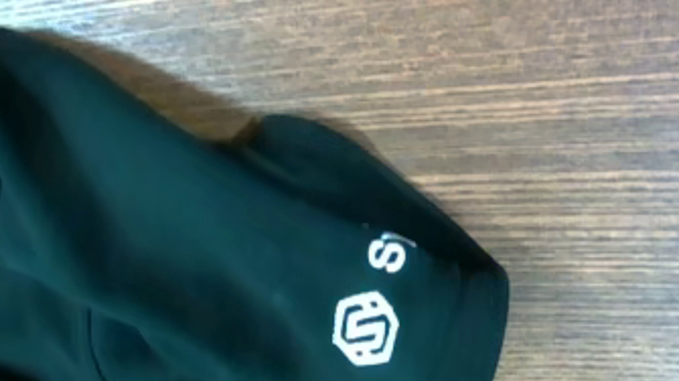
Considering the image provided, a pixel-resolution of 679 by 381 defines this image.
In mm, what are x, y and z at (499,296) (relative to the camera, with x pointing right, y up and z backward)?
(41, -28, -171)

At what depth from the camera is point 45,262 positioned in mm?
174

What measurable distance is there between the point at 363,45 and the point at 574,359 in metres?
0.110

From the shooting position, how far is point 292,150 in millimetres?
185

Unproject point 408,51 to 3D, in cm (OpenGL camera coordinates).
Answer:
(1.9, 3.9, -19.2)

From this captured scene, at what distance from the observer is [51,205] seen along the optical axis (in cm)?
17.4

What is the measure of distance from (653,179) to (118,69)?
0.159 m

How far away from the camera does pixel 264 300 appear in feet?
0.565

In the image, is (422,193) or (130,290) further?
(422,193)

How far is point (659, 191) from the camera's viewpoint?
18.7 cm

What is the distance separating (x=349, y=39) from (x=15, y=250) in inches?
4.44

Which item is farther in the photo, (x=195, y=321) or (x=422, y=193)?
(x=422, y=193)

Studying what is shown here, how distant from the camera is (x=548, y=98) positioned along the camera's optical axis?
0.188m

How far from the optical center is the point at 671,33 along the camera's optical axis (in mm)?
183

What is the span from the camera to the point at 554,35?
0.612 ft

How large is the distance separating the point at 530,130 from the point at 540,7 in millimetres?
33

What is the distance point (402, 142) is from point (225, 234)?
5.8 cm

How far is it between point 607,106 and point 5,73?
167 mm

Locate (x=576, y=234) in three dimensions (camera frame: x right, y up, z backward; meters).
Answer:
(0.067, -0.013, -0.191)

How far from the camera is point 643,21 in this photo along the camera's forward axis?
0.602 feet

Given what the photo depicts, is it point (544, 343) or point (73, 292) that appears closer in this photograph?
point (73, 292)
